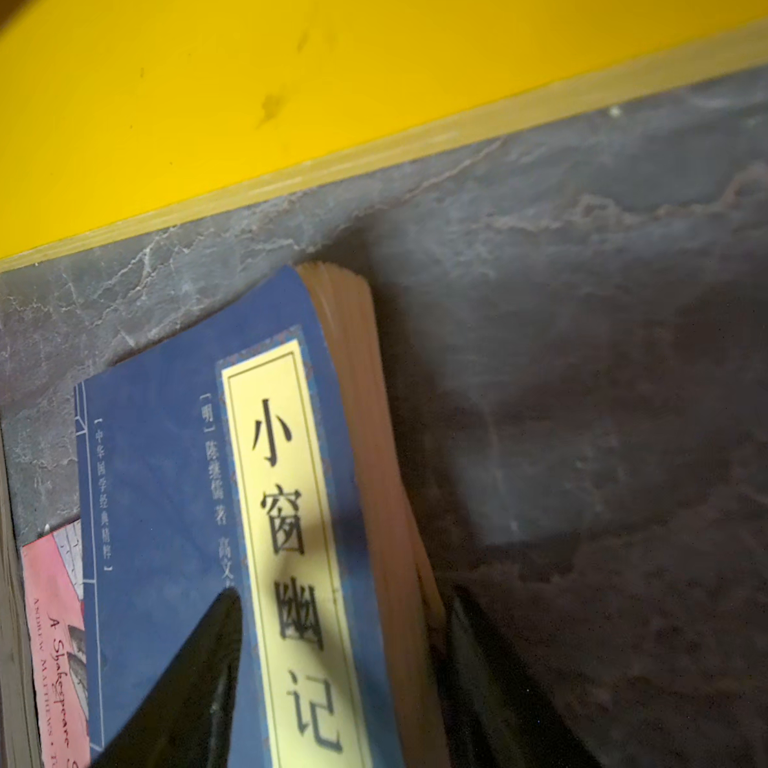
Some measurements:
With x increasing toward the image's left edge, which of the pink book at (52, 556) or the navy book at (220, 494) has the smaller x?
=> The navy book.
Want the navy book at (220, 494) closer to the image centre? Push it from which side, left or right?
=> Left.
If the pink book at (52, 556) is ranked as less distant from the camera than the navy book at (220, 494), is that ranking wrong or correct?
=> Wrong.
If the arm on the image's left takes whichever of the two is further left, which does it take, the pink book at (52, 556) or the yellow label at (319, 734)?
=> The pink book.
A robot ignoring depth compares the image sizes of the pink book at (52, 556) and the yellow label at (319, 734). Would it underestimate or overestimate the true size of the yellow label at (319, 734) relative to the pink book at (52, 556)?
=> Overestimate.
